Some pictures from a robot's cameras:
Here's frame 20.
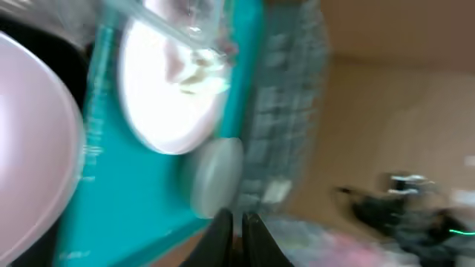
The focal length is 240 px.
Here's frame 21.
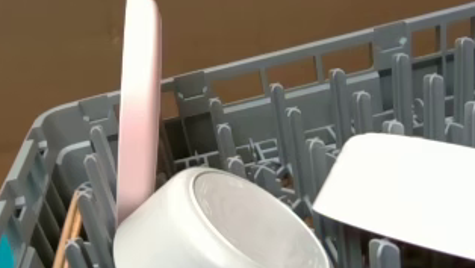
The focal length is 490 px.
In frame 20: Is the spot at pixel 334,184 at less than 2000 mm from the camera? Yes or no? yes
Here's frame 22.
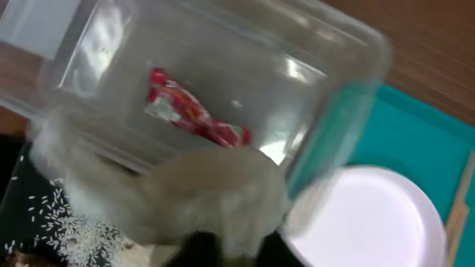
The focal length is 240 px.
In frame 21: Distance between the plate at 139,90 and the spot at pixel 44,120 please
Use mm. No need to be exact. 203
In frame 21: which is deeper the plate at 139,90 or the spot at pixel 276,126 spot at pixel 276,126
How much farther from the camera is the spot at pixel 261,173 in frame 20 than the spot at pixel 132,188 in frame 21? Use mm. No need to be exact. 214
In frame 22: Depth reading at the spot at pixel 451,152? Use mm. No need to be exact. 300
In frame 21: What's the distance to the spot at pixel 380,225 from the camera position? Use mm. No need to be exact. 227
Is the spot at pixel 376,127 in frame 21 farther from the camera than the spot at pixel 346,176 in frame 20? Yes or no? no
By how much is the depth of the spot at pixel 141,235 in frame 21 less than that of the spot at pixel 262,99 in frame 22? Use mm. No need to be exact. 59
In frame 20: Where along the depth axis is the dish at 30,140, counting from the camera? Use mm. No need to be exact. 148
